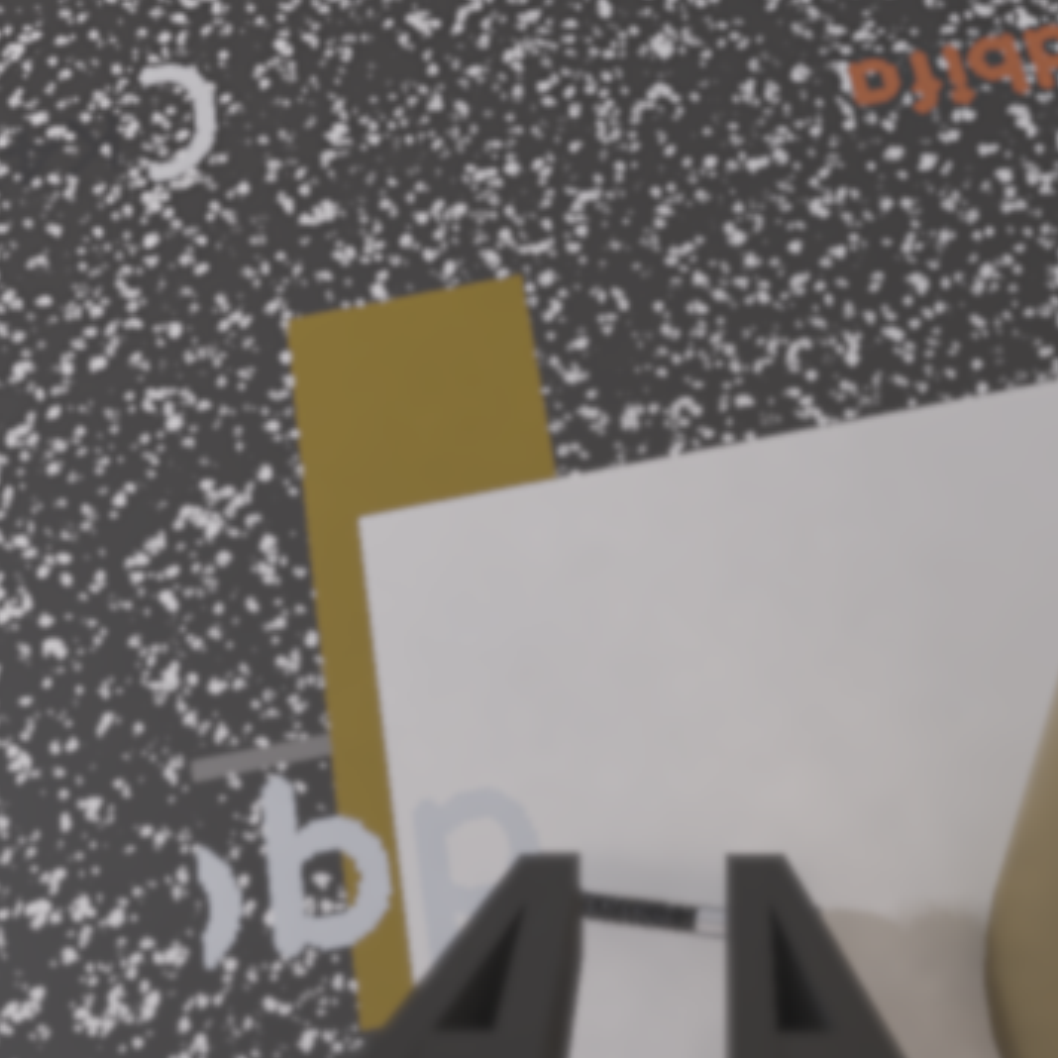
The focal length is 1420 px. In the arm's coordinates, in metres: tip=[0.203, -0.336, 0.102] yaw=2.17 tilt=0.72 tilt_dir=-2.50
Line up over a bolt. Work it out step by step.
Bolt: pixel (655, 913)
Spot straight below the gripper: (667, 920)
Gap right in the picture ≈ -0.001 m
Gap up in the picture ≈ 0.001 m
Picture right, in the arm's axes = (cos(yaw), sin(yaw)) = (cos(2.17), sin(2.17)) = (-0.564, 0.826)
Picture up, in the arm's axes = (-sin(yaw), cos(yaw)) = (-0.826, -0.564)
Move = gap right · picture right + gap up · picture up = -0.001 · (-0.564, 0.826) + 0.001 · (-0.826, -0.564) = (0.000, -0.001) m
Target = tip + move = (0.203, -0.336) + (0.000, -0.001) = (0.203, -0.337) m
Length of the move = √(0.000² + (-0.001)²) = 0.001 m
Already lined up (within 0.02 m)? 0.001 < 0.02, so yes
